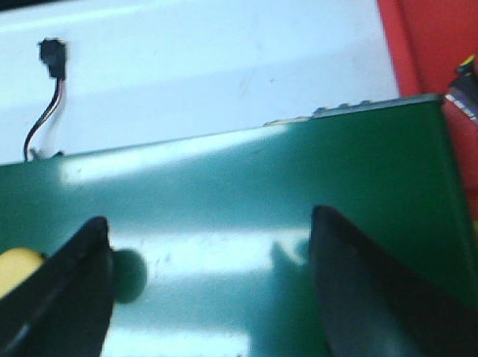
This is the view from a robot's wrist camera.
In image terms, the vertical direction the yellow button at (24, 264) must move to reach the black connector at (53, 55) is up.
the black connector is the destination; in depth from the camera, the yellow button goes farther
